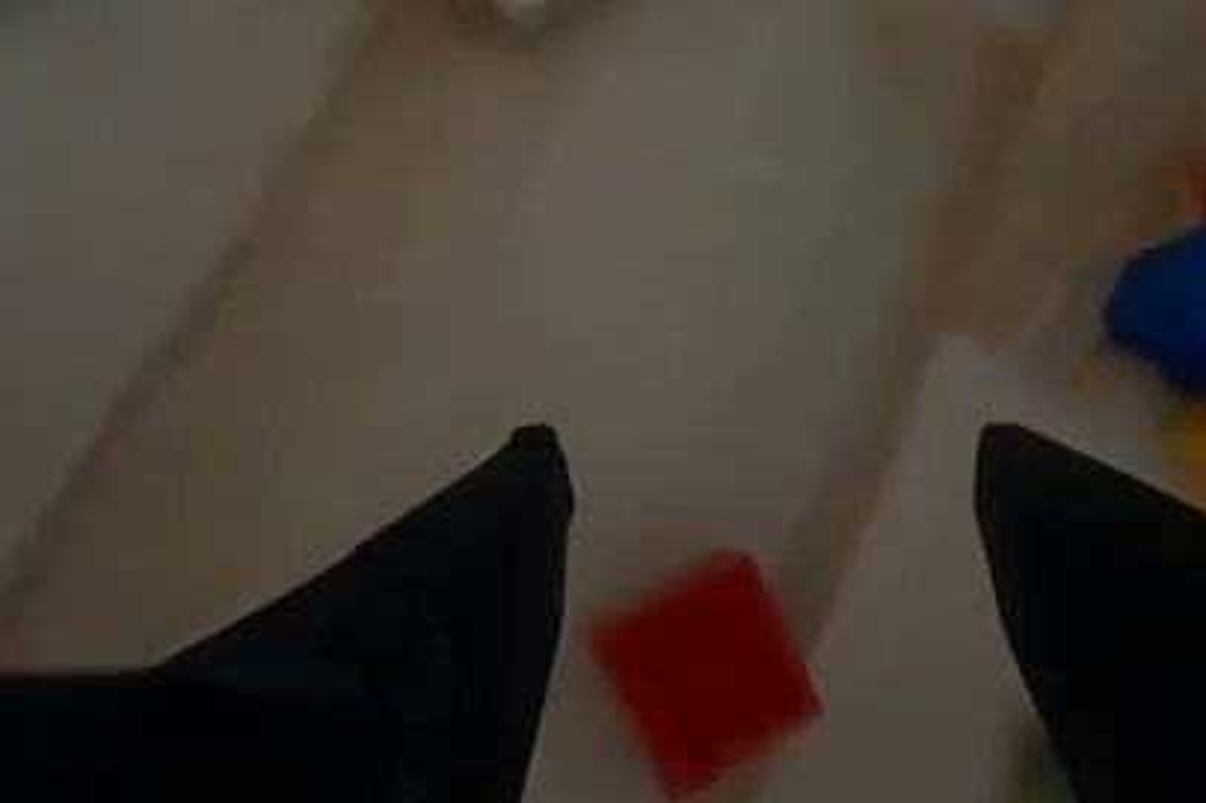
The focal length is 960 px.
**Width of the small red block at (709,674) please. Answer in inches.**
About 1.2 inches.

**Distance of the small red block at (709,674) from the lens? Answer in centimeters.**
About 17.0 centimeters.

